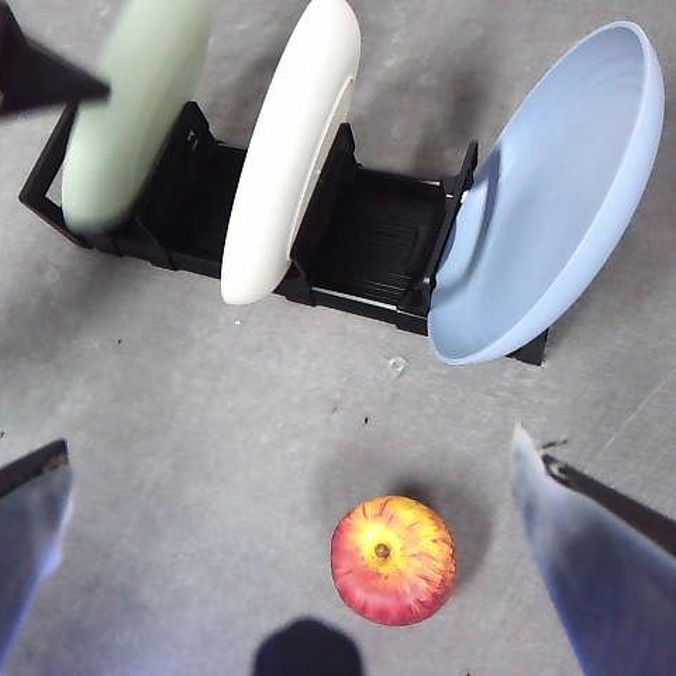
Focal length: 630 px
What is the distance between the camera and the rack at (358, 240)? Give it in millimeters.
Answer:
484 millimeters
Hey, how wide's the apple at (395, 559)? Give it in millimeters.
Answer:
68 millimeters
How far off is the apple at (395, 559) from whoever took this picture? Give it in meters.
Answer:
0.348 meters
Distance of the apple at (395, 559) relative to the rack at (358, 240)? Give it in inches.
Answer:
9.4 inches
